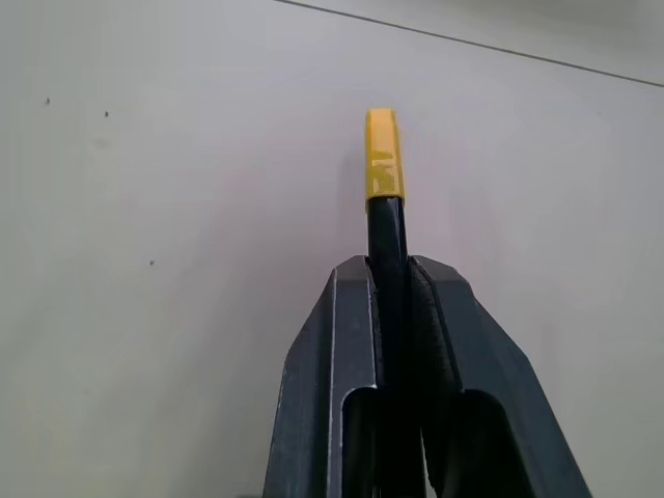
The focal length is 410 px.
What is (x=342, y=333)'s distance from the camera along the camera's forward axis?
0.064 m

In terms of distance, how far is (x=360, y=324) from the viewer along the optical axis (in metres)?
0.065

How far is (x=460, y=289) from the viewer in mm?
72

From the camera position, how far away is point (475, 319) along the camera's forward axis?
67 millimetres

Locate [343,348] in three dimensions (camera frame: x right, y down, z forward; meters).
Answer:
(0.003, 0.015, 0.062)

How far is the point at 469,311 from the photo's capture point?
68 millimetres

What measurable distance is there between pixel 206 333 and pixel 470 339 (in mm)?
69

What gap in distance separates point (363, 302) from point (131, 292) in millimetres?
76

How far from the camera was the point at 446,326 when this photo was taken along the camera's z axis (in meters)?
0.066

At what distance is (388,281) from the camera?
0.292 feet

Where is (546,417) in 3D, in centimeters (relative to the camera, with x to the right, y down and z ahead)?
(3.1, 2.4, 5.7)

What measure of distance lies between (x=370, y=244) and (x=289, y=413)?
4.6 cm

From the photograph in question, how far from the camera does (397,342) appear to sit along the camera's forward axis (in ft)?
0.261

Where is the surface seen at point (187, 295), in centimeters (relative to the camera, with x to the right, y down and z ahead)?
(-3.8, 1.3, 11.3)

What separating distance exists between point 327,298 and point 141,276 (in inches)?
2.69

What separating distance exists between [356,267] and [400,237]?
0.015 metres

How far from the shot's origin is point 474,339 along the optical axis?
0.064 meters
